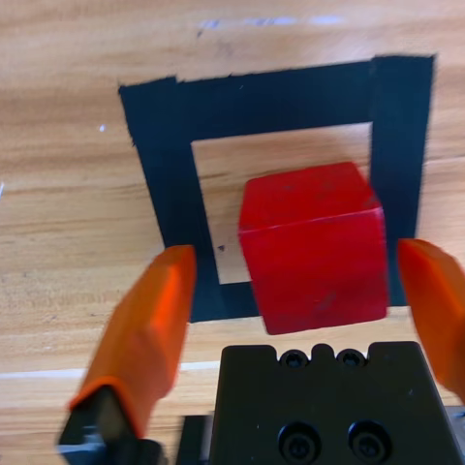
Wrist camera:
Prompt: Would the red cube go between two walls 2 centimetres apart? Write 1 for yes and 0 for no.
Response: 0

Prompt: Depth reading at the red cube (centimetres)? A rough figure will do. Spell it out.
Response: Ten centimetres.

